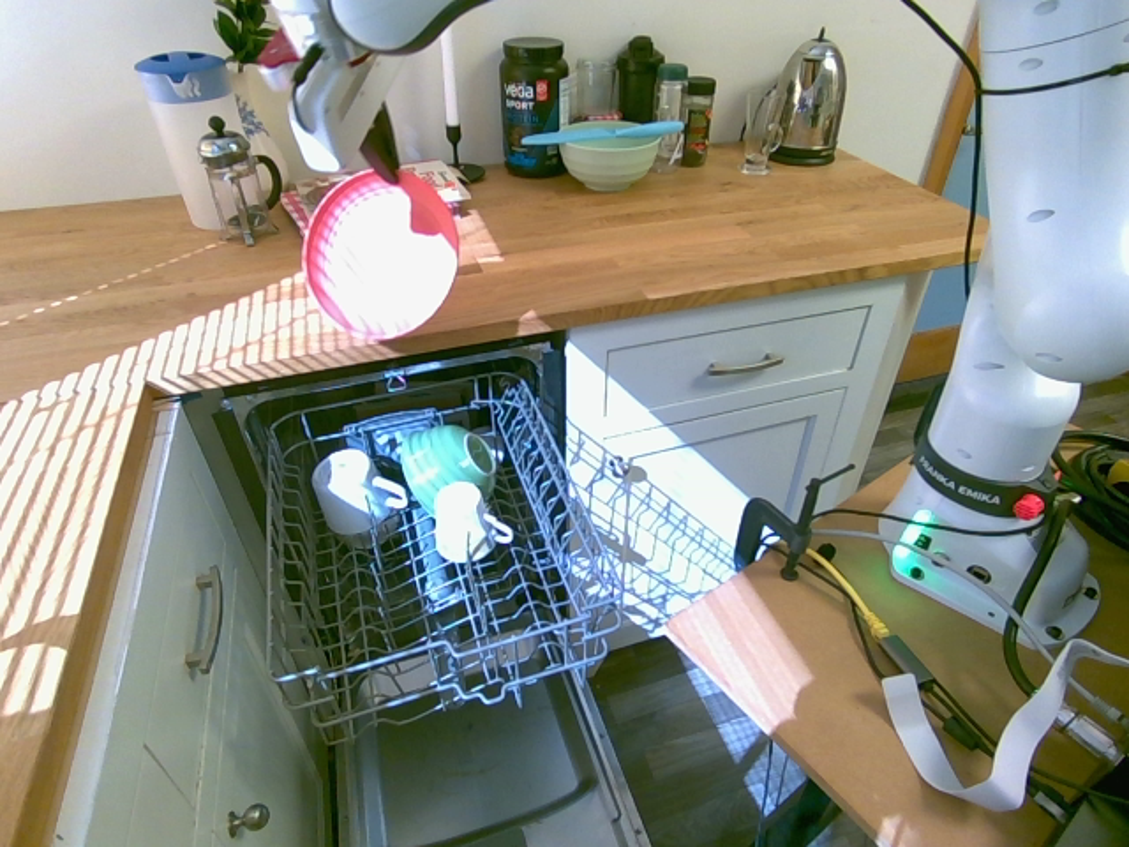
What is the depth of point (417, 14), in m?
0.489
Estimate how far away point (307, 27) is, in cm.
58.1
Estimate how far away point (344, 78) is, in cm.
63.5
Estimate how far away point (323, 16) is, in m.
0.494
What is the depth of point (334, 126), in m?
0.631
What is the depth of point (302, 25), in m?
0.579
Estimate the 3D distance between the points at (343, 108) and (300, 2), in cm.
9.5
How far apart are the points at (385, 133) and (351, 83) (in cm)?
8.9
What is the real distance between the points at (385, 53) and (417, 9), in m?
0.045
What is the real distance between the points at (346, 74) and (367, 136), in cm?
8.0
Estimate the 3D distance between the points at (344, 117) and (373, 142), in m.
0.074
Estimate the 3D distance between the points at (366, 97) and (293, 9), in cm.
11.4
